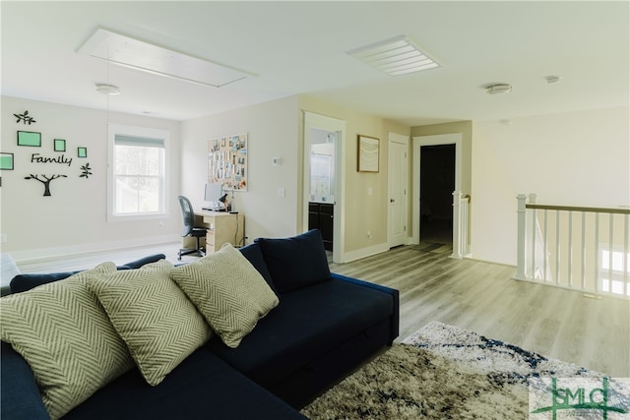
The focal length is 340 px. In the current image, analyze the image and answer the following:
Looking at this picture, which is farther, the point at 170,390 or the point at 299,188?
the point at 299,188

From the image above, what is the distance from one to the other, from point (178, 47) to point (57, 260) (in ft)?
13.8

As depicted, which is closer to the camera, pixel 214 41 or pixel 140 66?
pixel 214 41

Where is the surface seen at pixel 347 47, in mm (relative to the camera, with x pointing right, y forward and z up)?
(282, 2879, 1389)

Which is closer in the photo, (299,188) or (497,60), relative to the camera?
(497,60)

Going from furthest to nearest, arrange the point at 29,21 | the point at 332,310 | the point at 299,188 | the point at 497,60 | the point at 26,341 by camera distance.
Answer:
the point at 299,188 > the point at 497,60 > the point at 29,21 > the point at 332,310 > the point at 26,341

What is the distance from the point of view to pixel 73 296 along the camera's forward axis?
1.32m

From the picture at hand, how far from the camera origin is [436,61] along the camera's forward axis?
3.12m

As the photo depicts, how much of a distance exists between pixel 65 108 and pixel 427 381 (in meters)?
6.35

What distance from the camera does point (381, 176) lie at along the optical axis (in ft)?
19.7

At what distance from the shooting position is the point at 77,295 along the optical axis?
52.4 inches

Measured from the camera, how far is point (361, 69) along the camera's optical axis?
11.3 ft

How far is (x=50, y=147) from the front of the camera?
17.3ft

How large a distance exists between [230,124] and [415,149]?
11.7ft

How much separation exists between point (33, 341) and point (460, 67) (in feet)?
12.2

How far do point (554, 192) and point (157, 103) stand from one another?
6.99m

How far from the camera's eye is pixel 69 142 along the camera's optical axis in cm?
547

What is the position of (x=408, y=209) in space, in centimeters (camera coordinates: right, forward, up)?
(187, 678, 2)

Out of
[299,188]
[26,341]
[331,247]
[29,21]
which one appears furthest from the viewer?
[331,247]

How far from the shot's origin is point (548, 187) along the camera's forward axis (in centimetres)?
614

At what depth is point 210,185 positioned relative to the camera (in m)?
5.81

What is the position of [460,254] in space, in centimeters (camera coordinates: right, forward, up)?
(240, 557, -73)

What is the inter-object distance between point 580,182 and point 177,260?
6.89 metres
